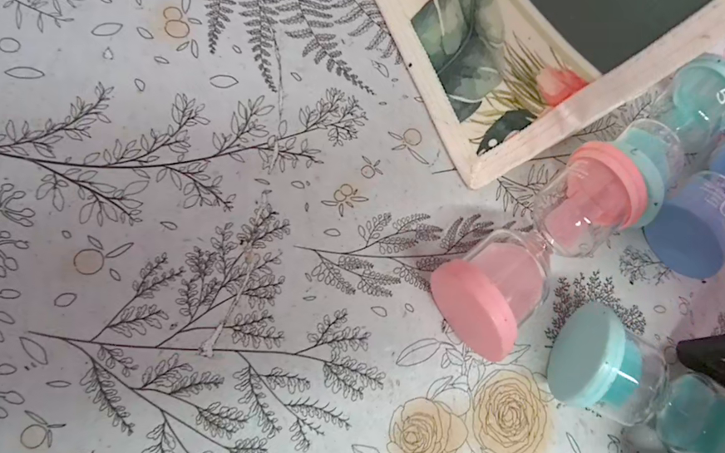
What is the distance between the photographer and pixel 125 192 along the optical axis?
234mm

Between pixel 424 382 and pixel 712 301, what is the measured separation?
17.0 cm

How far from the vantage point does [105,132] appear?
237 mm

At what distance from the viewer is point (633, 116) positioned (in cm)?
28.8

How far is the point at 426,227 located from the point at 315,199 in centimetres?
5.0

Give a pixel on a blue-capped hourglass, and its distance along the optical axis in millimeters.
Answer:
[722, 203], 244 millimeters

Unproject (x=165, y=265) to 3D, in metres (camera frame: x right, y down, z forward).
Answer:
(-0.070, 0.013, 0.231)

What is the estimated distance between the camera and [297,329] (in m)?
0.235

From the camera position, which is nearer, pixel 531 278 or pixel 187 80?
pixel 531 278

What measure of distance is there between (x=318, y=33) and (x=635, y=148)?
15.6cm

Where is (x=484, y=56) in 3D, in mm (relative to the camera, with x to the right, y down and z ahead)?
(59, -76, 258)

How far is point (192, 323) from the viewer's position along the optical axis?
0.229 m

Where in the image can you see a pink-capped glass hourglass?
[532, 238]

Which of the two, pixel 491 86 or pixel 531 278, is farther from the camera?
pixel 491 86

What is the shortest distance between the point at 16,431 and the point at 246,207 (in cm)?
9.8

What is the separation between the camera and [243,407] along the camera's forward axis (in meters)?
0.226

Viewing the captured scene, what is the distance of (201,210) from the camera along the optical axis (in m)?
0.237

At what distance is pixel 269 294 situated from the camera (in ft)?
0.774

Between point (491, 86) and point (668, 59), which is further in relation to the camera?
point (491, 86)
